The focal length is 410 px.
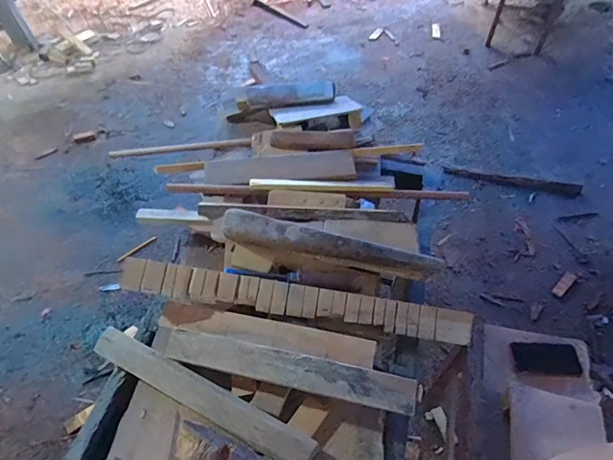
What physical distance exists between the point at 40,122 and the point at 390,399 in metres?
2.44

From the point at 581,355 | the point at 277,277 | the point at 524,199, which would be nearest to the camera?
the point at 277,277

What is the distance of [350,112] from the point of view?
1058 mm

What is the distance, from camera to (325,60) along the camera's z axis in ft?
8.96

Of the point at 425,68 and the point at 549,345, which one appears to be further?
the point at 425,68

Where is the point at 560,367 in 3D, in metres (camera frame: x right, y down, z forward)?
(0.572, 0.309, 0.912)

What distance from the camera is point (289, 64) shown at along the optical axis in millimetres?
2722

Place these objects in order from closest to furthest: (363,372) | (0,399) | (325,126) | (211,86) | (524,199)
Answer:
1. (363,372)
2. (325,126)
3. (0,399)
4. (524,199)
5. (211,86)

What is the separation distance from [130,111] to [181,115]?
12.07 inches

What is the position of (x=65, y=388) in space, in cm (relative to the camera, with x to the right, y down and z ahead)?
(-79.1, 52.0, 132.8)

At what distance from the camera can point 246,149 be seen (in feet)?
3.32

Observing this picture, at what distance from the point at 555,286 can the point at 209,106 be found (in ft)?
6.13

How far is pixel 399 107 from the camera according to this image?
2.38 meters

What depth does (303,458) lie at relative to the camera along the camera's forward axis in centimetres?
59.7

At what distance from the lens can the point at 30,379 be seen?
53.09 inches

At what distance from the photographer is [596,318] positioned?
4.584 ft

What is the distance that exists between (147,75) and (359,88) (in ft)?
4.35

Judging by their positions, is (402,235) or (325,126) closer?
(402,235)

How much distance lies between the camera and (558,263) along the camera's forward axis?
156.8cm

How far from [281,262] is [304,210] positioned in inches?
4.92

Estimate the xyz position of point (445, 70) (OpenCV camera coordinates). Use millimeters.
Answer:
(895, -1027, 2614)

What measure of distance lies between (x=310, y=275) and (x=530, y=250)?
1237 mm

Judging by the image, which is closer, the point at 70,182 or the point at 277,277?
the point at 277,277
